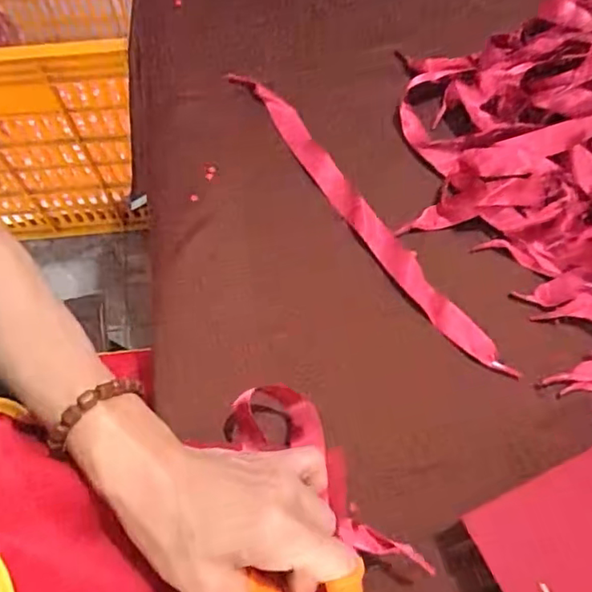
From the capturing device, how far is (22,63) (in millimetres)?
641

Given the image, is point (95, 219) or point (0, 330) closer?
point (0, 330)

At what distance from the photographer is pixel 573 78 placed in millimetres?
401

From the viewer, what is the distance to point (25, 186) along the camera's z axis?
86.5 centimetres

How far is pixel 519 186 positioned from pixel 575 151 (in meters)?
0.046

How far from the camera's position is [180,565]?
241mm

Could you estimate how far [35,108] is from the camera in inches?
28.23

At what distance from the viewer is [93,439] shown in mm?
258

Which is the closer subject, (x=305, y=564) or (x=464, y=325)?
(x=305, y=564)

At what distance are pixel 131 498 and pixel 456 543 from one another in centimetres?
20.4

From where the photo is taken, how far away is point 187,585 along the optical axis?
24.1 cm

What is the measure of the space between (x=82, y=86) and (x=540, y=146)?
21.50 inches

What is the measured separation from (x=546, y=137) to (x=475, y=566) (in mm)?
291

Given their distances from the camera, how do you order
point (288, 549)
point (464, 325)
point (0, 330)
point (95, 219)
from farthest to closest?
point (95, 219) > point (464, 325) > point (0, 330) > point (288, 549)

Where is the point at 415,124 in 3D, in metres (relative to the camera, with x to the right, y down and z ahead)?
(0.095, -0.135, 0.445)

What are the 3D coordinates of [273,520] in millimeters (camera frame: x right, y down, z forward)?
(-10, 100, 249)

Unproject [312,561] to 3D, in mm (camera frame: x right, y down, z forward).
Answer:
(7, 117, 244)

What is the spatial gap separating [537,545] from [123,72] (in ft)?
2.130

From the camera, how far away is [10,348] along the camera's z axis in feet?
0.922

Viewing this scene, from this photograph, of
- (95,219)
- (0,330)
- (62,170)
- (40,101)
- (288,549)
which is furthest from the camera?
(95,219)

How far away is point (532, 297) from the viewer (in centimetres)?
39.6

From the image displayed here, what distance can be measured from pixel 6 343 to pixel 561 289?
35.1cm

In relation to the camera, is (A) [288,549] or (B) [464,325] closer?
(A) [288,549]
